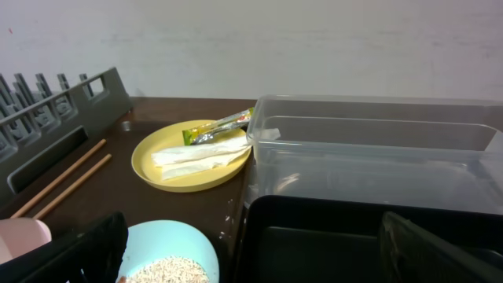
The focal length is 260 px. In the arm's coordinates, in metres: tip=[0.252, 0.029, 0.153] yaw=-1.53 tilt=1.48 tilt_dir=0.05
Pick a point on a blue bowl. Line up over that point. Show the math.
Blue bowl: at (161, 239)
Spot straight below the gripper: below the image
Offset right in the image ~ -0.092 m
Offset up in the image ~ 0.097 m
Image right, in the arm's axes = (cos(yaw), sin(yaw)) = (cos(-1.53), sin(-1.53)) = (0.041, -0.999)
Image up, in the arm's axes = (-sin(yaw), cos(yaw)) = (0.999, 0.041)
Move = offset right * image right + offset up * image up = -0.092 * (0.041, -0.999) + 0.097 * (0.999, 0.041) = (0.093, 0.096) m
Goal = tip + move = (0.252, 0.029) + (0.093, 0.096) = (0.345, 0.125) m
Length of the move = sqrt(0.093**2 + 0.096**2) = 0.134 m
Already lined up (within 0.02 m)? 0.134 >= 0.02, so no
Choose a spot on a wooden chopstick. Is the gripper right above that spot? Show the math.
Wooden chopstick: at (68, 171)
Spot straight below the gripper: below the image
Offset right in the image ~ -0.286 m
Offset up in the image ~ 0.243 m
Image right, in the arm's axes = (cos(yaw), sin(yaw)) = (cos(-1.53), sin(-1.53)) = (0.041, -0.999)
Image up, in the arm's axes = (-sin(yaw), cos(yaw)) = (0.999, 0.041)
Move = offset right * image right + offset up * image up = -0.286 * (0.041, -0.999) + 0.243 * (0.999, 0.041) = (0.231, 0.296) m
Goal = tip + move = (0.252, 0.029) + (0.231, 0.296) = (0.483, 0.325) m
Length of the move = sqrt(0.231**2 + 0.296**2) = 0.375 m
Lined up (within 0.02 m)? 0.375 >= 0.02, so no
